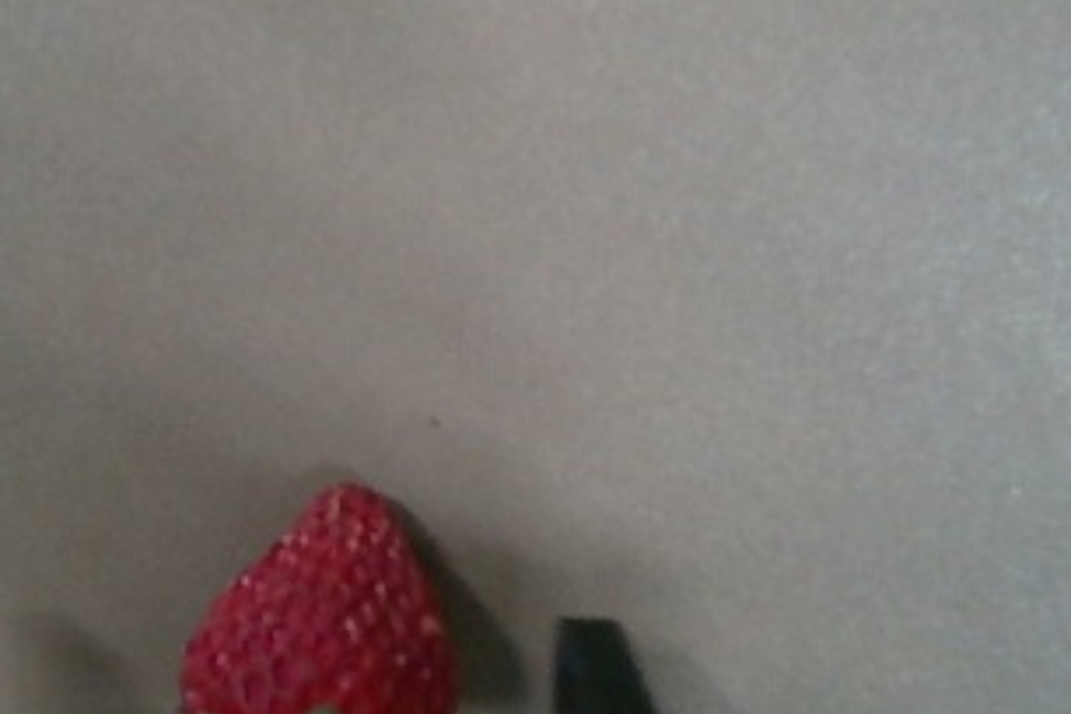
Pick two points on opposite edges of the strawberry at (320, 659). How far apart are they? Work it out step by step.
Actual size: about 2.9 cm
Edges: (183, 659), (453, 659)
Apparent size = 453 - 183 = 270 px
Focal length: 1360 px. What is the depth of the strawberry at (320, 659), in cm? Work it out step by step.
Depth = focal length * actual size / apparent size = 1360 * 2.9 / 270 = 14.6 cm
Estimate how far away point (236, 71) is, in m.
0.160
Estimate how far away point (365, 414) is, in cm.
16.1
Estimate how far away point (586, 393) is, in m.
0.158
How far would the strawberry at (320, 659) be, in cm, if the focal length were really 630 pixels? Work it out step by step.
Depth = focal length * actual size / apparent size = 630 * 2.9 / 270 = 6.8 cm
